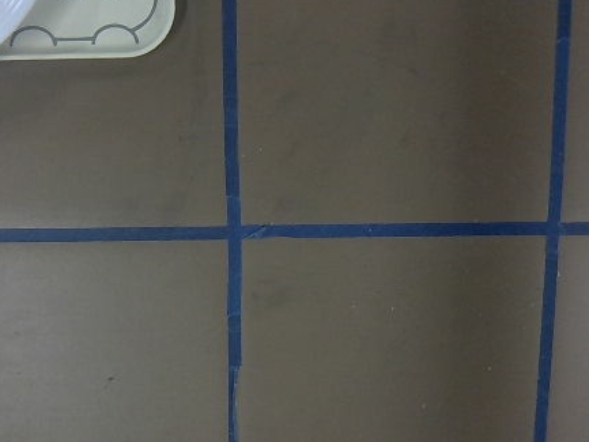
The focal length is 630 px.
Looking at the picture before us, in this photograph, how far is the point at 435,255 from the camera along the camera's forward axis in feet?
1.56

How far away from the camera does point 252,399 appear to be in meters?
0.48

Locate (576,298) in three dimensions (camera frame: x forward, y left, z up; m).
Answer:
(0.492, -0.215, -0.060)

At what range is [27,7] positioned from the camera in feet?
1.39

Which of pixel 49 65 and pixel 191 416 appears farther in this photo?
pixel 191 416

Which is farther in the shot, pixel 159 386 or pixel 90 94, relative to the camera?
pixel 159 386

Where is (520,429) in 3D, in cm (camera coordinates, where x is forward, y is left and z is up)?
(50.1, -17.8, -16.4)

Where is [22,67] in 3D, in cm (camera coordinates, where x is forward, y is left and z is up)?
(43.0, 18.9, 10.7)

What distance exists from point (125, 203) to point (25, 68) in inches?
4.54

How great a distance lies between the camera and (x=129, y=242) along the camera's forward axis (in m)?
0.45

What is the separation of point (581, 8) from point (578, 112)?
7.3 cm

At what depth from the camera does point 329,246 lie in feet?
1.54

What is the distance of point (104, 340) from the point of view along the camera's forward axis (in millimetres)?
458

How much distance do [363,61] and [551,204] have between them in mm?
177

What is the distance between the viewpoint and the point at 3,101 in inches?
16.96

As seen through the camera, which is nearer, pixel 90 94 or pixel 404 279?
pixel 90 94

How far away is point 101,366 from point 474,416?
0.951 feet

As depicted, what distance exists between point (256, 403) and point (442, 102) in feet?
0.86

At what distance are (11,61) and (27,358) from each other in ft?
0.70

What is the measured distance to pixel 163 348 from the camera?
0.46m

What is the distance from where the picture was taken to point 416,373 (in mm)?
487
